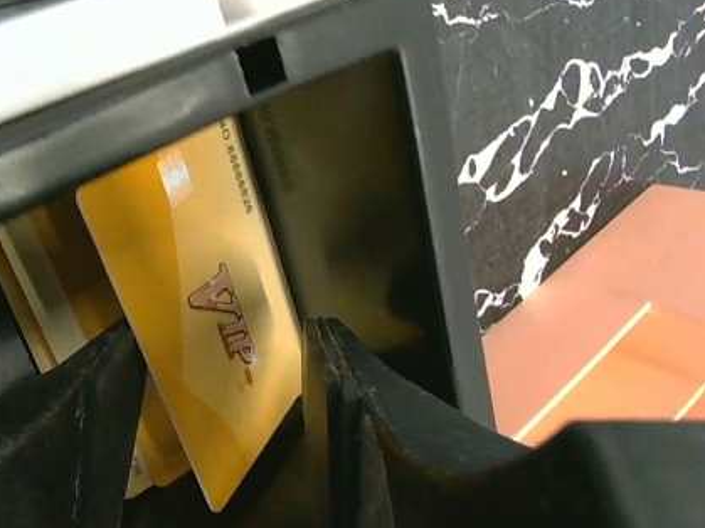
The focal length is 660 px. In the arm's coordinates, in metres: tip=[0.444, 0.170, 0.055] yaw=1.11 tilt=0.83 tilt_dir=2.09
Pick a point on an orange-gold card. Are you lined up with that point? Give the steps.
Orange-gold card: at (177, 224)
Where the gripper would land if lowered straight down: (210, 319)
Gap right in the picture ~ -0.007 m
Gap up in the picture ~ 0.023 m
Picture right, in the arm's axes = (cos(yaw), sin(yaw)) = (cos(1.11), sin(1.11)) = (0.445, 0.896)
Picture up, in the arm's axes = (-sin(yaw), cos(yaw)) = (-0.896, 0.445)
Move = gap right * picture right + gap up * picture up = -0.007 * (0.445, 0.896) + 0.023 * (-0.896, 0.445) = (-0.024, 0.004) m
New position = tip + move = (0.444, 0.170) + (-0.024, 0.004) = (0.420, 0.174) m
Distance to move = sqrt((-0.024)**2 + 0.004**2) = 0.024 m
Lined up (within 0.02 m)? 0.024 >= 0.02, so no
